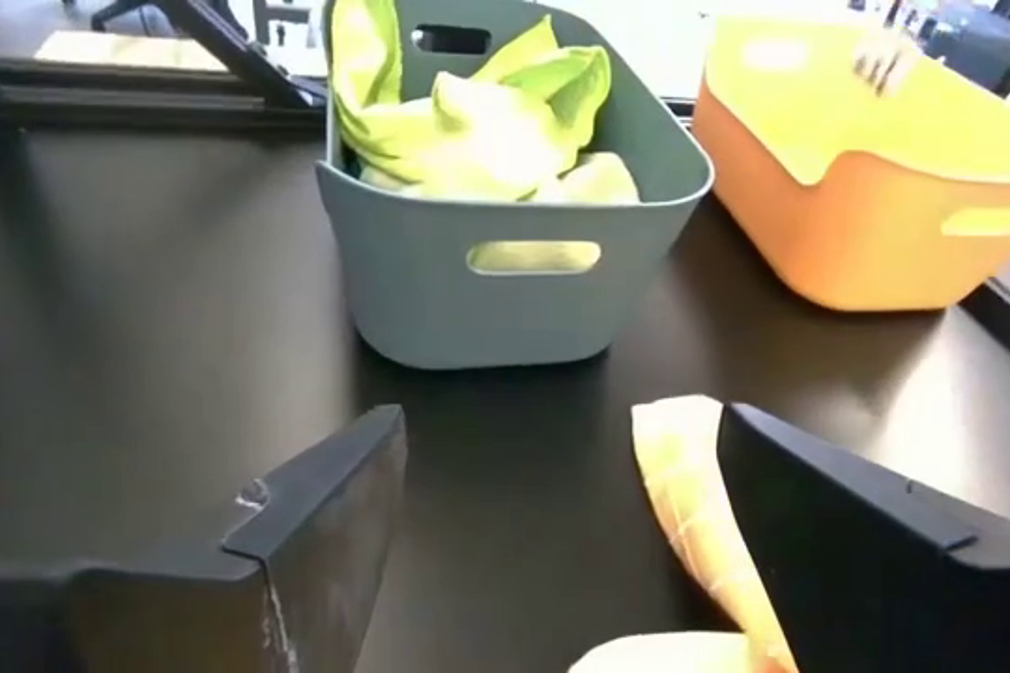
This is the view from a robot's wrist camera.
What's the yellow-orange plastic basket seen at (889,193)'s width?
25.2 centimeters
Who's closer to the camera, the blue-grey basket seen at (444,316) or the yellow-orange plastic basket seen at (889,193)?
the blue-grey basket
In the actual world, the yellow-orange plastic basket seen at (889,193) is how far from the blue-grey basket seen at (444,316)?
27.0 centimeters
